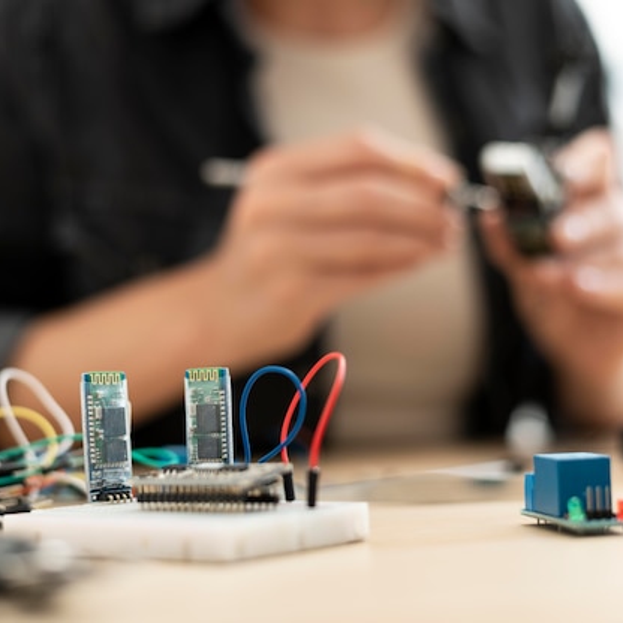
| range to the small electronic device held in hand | 709 mm |
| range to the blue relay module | 426 mm |
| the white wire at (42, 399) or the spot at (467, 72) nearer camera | the white wire at (42, 399) |
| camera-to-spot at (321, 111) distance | 894 mm |
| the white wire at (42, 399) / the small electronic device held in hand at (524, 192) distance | 257 mm |
